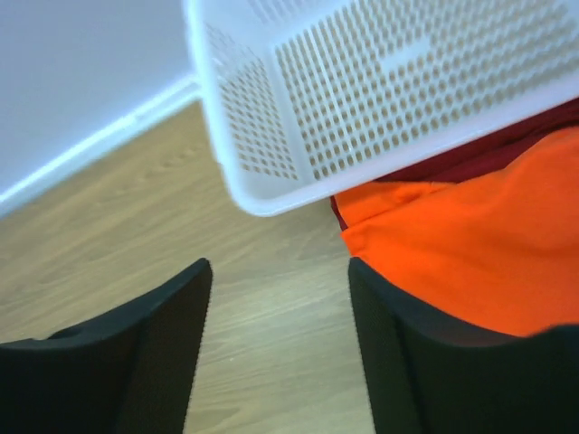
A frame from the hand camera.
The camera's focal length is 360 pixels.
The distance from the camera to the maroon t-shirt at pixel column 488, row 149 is 27.3 centimeters.
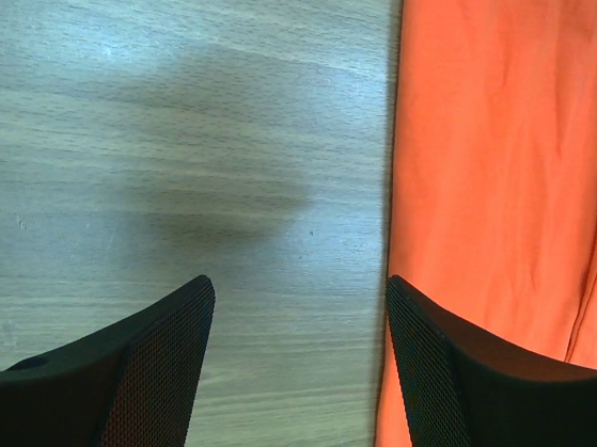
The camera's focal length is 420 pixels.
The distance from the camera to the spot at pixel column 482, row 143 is 20.7 centimeters.
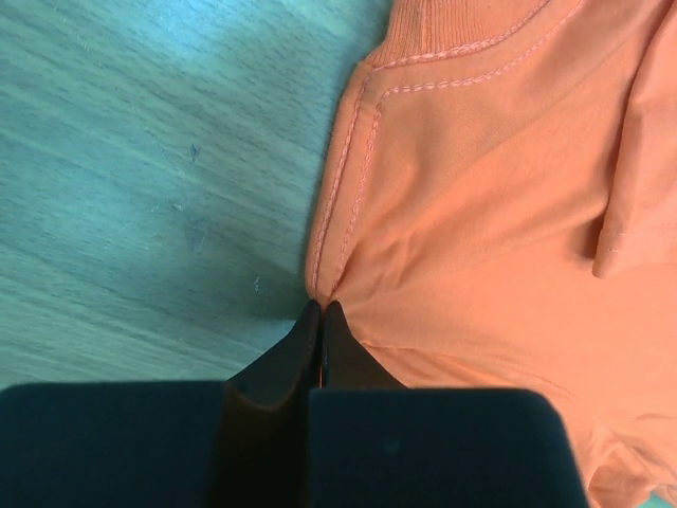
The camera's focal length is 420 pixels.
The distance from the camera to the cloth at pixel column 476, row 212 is 14.9 centimeters.
